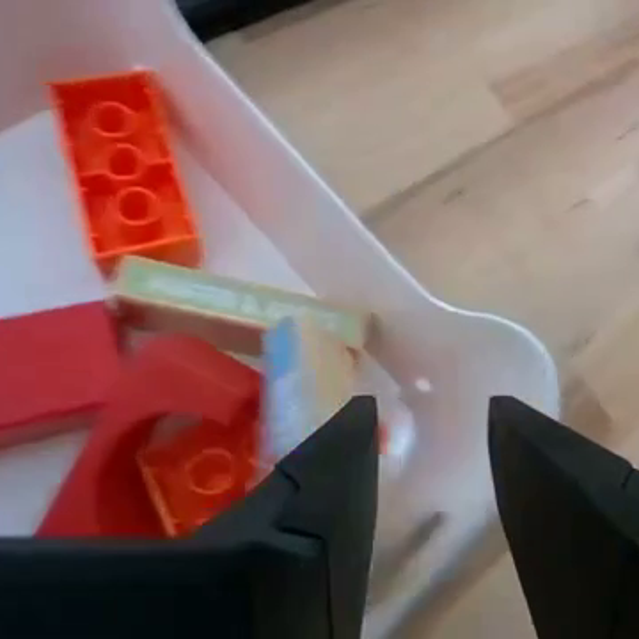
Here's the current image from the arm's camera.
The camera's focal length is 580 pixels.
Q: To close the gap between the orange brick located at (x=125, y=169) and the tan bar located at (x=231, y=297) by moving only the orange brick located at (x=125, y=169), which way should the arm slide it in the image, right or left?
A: right
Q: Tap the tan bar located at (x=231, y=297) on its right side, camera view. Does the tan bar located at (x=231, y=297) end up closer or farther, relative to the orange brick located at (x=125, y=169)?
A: closer
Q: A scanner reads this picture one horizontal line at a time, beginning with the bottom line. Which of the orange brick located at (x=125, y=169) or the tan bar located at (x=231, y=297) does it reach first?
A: the tan bar
